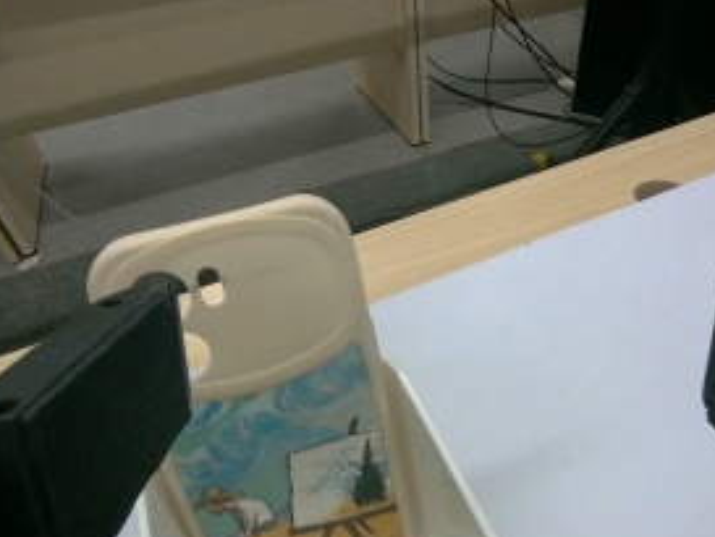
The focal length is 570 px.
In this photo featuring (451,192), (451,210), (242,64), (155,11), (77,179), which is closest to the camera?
(451,210)

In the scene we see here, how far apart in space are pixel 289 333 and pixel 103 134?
7.080ft

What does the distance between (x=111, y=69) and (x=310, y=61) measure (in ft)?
1.62

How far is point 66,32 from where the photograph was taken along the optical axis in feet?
4.27

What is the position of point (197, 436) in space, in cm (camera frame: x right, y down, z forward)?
(-5.3, 5.7, 19.6)

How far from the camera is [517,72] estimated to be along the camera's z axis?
211.4cm

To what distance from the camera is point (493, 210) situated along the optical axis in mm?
469

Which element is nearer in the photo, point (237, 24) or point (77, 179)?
point (237, 24)

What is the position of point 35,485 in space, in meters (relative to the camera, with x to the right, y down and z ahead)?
(-0.034, 0.023, 0.062)

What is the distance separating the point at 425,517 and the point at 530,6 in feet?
5.74

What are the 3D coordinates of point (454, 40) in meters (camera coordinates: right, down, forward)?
(0.413, -0.963, 2.356)

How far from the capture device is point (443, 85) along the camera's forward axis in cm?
212.0

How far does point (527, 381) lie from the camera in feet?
1.03

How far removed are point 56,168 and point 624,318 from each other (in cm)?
201.0

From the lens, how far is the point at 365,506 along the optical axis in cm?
22.5

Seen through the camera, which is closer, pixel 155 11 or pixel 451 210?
pixel 451 210

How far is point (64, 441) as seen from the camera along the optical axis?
0.214 feet

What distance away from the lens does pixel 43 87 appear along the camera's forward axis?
1354 mm

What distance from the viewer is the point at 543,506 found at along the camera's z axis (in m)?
0.26

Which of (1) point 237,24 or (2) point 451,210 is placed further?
(1) point 237,24

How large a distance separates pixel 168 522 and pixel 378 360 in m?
0.09

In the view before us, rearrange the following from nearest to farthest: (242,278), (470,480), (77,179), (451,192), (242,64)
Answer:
1. (242,278)
2. (470,480)
3. (242,64)
4. (451,192)
5. (77,179)

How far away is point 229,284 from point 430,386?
173 mm
